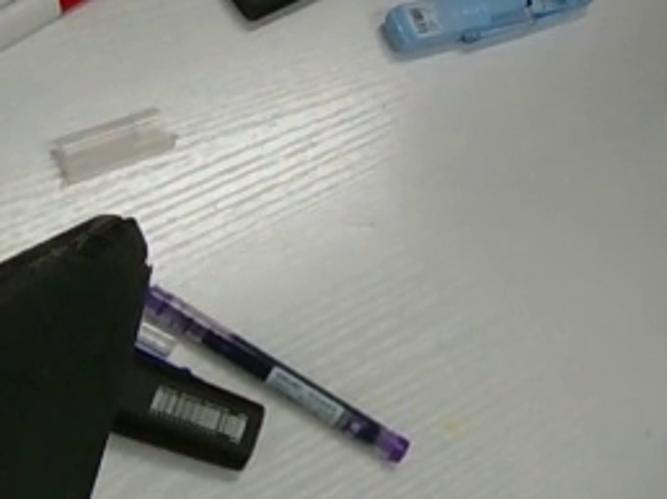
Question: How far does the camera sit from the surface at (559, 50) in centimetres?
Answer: Roughly 47.8 centimeters

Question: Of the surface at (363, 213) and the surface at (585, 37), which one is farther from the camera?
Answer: The surface at (585, 37)

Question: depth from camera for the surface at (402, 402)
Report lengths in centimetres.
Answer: Roughly 39.6 centimeters

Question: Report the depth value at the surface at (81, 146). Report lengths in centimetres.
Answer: Roughly 38.9 centimeters

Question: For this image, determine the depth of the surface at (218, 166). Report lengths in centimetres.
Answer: Roughly 40.4 centimeters

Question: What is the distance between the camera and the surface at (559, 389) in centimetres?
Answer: Roughly 41.8 centimeters

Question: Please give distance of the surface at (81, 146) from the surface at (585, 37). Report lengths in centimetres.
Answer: Roughly 24.6 centimeters

